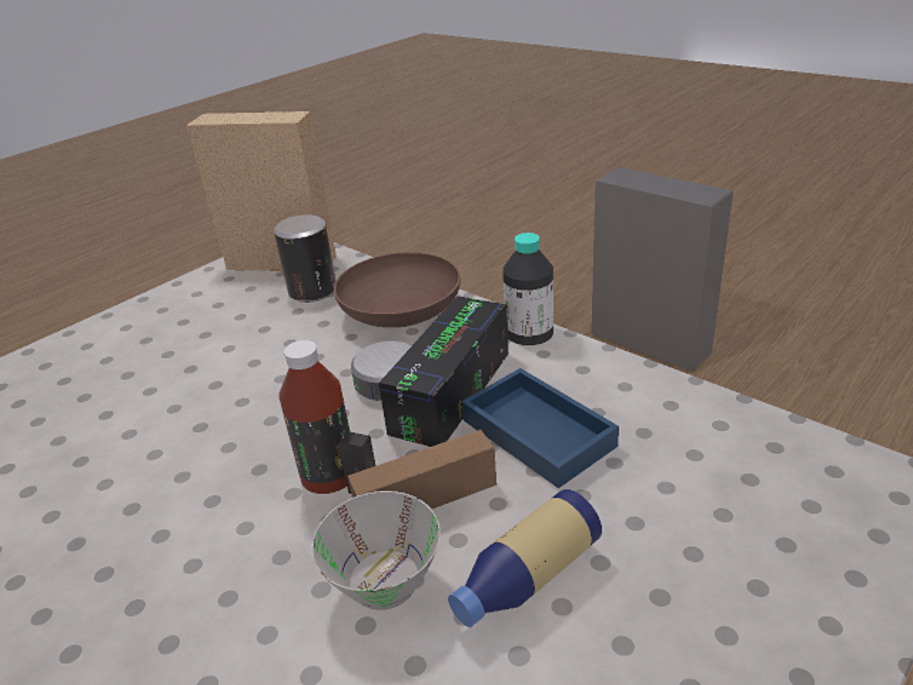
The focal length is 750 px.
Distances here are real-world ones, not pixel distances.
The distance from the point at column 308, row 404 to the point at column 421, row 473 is 12 cm.
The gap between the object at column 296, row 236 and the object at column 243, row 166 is 2 cm.
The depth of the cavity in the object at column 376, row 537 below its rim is 5 cm.
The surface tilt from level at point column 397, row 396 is 90 degrees.
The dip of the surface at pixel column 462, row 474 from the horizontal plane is 90 degrees.
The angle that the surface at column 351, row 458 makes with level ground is 90 degrees.
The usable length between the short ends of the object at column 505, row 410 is 14 cm.
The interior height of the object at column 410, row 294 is 5 cm.
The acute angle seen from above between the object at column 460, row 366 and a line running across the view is 64 degrees.
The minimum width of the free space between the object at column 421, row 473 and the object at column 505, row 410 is 3 cm.
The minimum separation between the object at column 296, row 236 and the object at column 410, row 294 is 4 cm.
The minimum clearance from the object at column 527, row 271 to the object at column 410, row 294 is 7 cm.
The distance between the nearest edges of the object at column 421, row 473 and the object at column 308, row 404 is 4 cm.
